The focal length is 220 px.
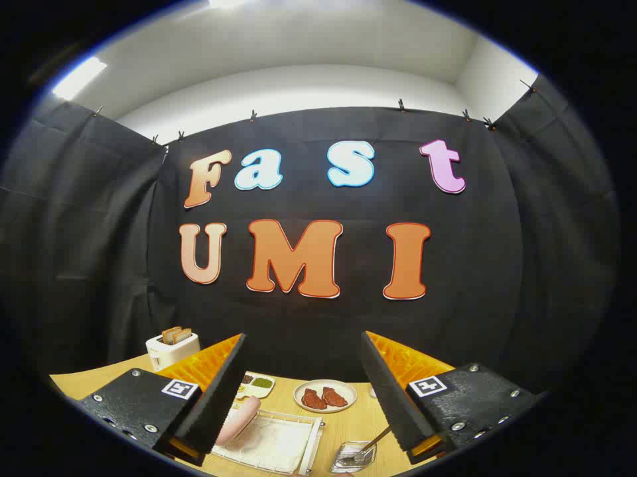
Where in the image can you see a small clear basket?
(351, 456)

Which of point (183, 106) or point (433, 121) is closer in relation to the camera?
point (433, 121)

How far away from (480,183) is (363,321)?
2.548 feet

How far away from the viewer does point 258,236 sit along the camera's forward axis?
804 millimetres

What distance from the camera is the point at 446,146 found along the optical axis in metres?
0.723

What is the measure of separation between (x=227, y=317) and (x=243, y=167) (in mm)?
738

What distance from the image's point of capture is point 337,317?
706 mm

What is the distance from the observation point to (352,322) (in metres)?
0.694

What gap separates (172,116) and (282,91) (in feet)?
2.788

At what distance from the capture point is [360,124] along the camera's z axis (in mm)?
804

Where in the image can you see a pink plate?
(237, 419)

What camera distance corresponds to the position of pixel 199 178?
0.915 m

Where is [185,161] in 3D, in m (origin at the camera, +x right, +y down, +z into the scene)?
(-0.715, -0.494, 0.958)

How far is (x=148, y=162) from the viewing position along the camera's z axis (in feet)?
3.018

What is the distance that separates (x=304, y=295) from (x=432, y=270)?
0.463 meters

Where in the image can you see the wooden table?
(350,424)

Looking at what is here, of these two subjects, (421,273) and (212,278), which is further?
(212,278)

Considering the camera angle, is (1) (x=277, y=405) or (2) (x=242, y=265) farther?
(2) (x=242, y=265)

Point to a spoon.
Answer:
(375, 442)

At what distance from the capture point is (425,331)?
63.8cm

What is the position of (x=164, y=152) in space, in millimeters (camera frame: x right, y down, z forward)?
(-954, -645, 1018)

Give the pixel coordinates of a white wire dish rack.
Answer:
(270,443)
